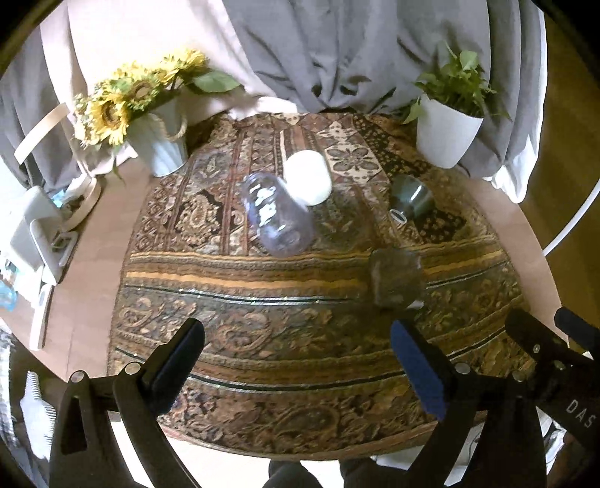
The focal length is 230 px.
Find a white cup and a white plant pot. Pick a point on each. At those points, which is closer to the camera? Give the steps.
White cup: pixel (309, 176), depth ≈ 31.4 cm
White plant pot: pixel (446, 139), depth ≈ 34.9 cm
Compare the depths: 31.4 < 34.9
Closer to the camera: white cup
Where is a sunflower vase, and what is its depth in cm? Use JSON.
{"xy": [161, 139], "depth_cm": 35.5}
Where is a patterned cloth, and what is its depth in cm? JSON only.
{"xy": [263, 300], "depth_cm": 27.5}
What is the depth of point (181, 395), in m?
0.210
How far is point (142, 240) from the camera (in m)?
0.338
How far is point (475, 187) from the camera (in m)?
0.387
